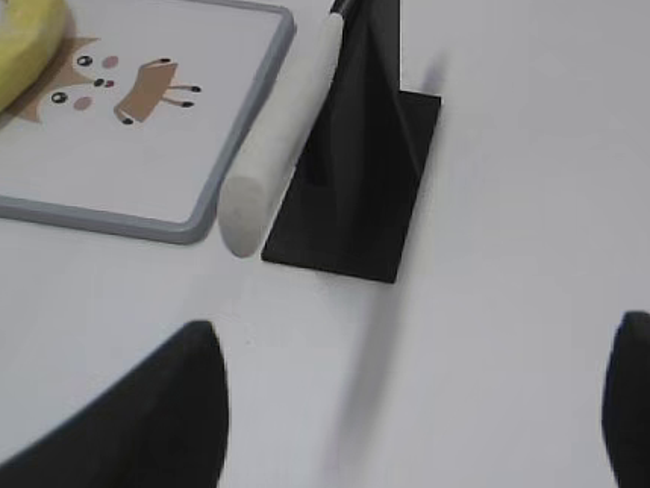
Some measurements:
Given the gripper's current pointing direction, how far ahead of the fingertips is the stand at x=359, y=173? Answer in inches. 11.7in.
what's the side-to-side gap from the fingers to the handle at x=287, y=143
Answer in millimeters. Left by 48mm.
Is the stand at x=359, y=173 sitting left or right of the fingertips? Left.
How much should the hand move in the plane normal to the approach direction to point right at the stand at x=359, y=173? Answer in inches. Left by 1.2in, down by 3.0in.
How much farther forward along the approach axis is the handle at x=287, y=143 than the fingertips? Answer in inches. 6.8in.
